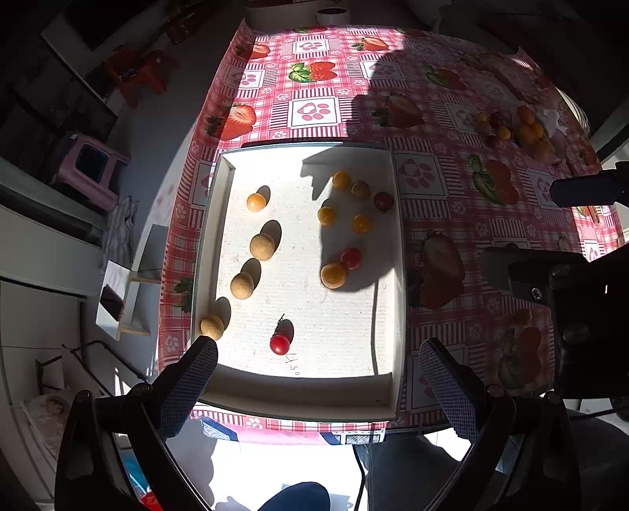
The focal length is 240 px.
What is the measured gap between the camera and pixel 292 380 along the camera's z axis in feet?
0.754

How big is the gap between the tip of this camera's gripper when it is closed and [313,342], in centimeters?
11.3

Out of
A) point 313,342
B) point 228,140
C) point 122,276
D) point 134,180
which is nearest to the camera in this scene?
point 313,342

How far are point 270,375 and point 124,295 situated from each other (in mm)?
789

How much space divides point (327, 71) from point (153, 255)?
982mm

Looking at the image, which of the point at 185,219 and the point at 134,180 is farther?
the point at 134,180

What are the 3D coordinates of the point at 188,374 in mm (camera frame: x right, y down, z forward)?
(-50, 41, 78)

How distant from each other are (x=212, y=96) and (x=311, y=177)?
0.723 ft

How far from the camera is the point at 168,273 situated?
0.739 ft

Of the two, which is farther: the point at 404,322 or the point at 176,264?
the point at 176,264

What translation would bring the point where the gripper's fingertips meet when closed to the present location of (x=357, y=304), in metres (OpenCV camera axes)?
(0.041, 0.002, 0.111)

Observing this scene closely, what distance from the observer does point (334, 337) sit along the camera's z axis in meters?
0.236

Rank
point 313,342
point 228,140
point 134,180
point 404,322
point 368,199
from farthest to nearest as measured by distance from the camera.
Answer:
point 134,180 > point 228,140 > point 368,199 > point 313,342 > point 404,322

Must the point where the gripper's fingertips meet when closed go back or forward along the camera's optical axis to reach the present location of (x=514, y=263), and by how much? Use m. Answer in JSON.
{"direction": "back", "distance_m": 0.059}

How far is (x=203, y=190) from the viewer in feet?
0.902

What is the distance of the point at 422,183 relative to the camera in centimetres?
26.5

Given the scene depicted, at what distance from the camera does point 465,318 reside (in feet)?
0.756

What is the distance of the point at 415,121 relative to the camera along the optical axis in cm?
28.6

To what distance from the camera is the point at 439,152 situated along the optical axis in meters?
0.273

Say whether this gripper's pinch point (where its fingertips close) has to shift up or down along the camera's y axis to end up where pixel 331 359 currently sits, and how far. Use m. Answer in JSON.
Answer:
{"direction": "down", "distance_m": 0.057}

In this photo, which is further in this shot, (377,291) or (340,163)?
(340,163)

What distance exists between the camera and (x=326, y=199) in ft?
0.878

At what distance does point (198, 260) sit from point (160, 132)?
1.420 meters

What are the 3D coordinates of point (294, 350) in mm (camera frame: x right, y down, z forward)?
(-23, 83, 236)

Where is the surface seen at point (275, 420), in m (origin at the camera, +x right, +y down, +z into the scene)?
(-0.045, 0.164, 0.222)

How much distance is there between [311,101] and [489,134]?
0.284 metres

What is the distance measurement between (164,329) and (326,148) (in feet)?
0.875
